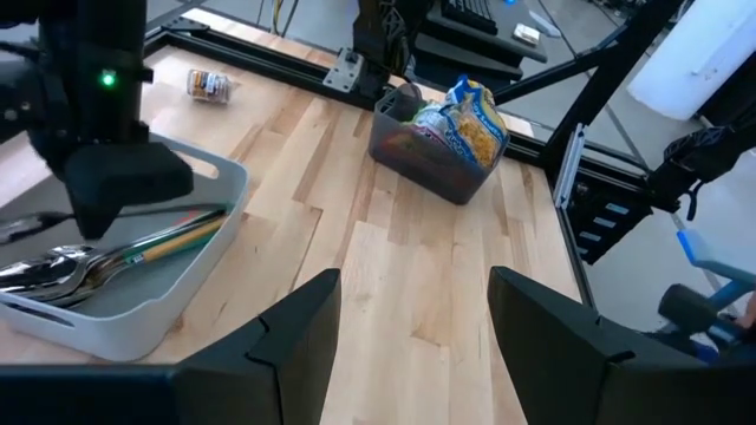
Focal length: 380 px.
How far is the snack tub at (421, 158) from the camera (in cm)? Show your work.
Real size ≈ 18.7 cm
Opposite edges: (375, 110), (484, 181)
Size in the image = sqrt((484 - 375)^2 + (181 - 110)^2) = 130 px
Depth = focal length * real size / size in the image = 380 * 18.7 / 130 = 54.7 cm
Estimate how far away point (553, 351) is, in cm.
7.3
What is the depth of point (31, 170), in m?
0.411
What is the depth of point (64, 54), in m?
0.239
